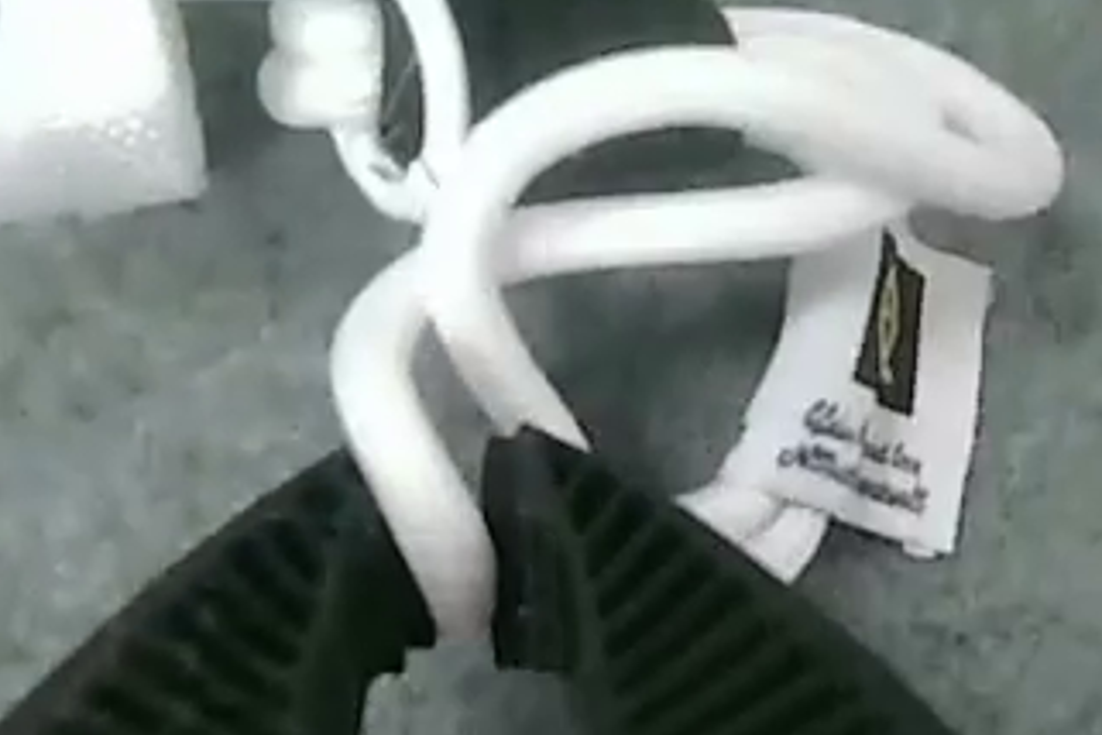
the white printed tag @ 863,410 grip opening (centimeters): 2
lens-to-white printed tag @ 863,410 distance (centimeters): 14
